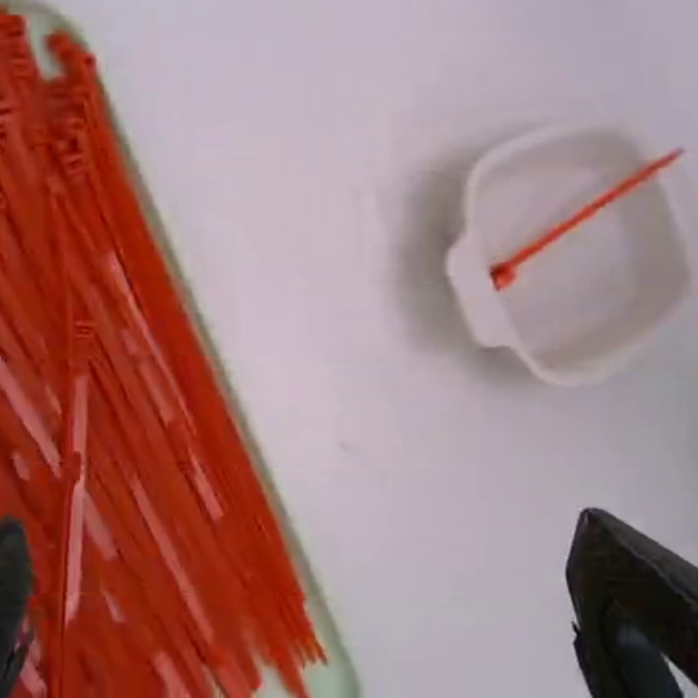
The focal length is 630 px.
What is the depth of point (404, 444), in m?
0.338
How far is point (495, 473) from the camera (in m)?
0.363
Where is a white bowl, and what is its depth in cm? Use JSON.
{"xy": [593, 296], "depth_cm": 42.4}
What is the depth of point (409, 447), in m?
0.339
